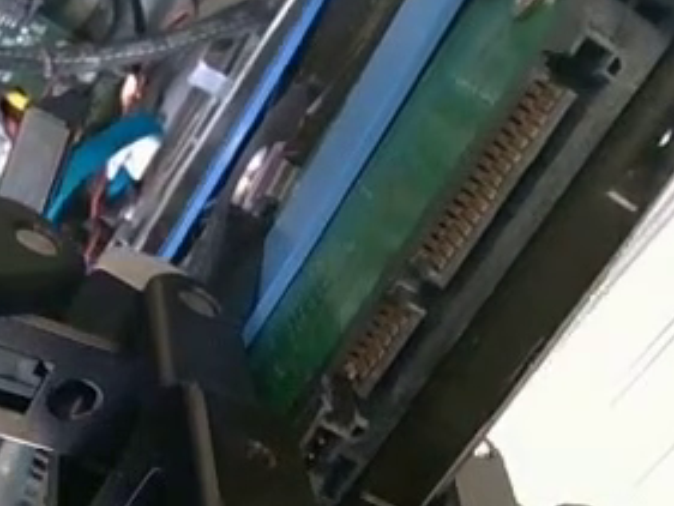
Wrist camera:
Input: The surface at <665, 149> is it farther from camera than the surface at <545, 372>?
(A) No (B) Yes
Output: A
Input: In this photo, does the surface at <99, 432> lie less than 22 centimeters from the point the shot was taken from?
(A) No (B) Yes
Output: B
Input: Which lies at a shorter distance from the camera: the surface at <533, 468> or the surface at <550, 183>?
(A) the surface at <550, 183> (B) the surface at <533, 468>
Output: A
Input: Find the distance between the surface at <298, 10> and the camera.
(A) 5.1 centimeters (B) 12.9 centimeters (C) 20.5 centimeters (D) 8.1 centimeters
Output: C
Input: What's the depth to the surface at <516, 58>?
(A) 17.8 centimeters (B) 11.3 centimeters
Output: B
